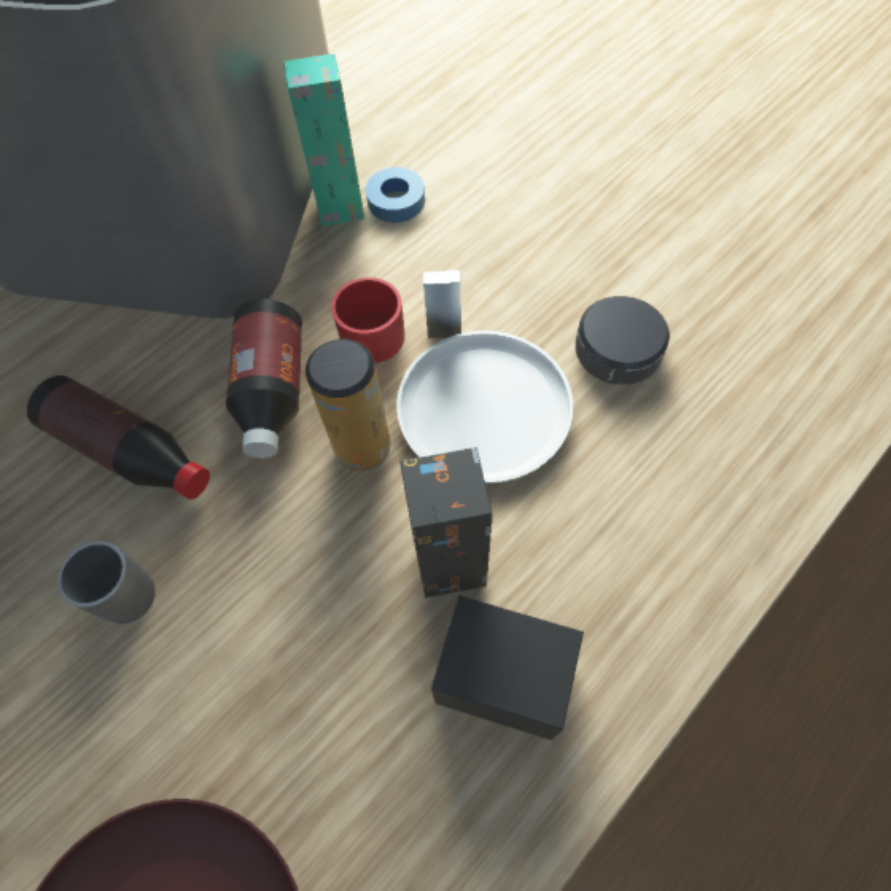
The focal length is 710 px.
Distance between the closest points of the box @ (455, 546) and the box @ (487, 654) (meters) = 0.023
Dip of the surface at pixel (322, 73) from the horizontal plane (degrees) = 1
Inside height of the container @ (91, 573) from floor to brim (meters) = 0.062
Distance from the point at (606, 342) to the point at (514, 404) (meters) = 0.103
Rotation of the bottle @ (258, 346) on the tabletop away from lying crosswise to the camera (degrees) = 86
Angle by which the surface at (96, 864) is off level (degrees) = 28
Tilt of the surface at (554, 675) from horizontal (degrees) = 0
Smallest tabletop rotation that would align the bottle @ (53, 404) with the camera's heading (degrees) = 57
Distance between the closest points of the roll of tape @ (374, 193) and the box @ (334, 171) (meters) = 0.006
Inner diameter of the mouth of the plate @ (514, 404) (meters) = 0.157
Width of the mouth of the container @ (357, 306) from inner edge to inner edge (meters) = 0.059
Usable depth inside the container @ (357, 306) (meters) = 0.048
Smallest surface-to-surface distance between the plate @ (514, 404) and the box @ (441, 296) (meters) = 0.007
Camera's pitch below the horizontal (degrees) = 62
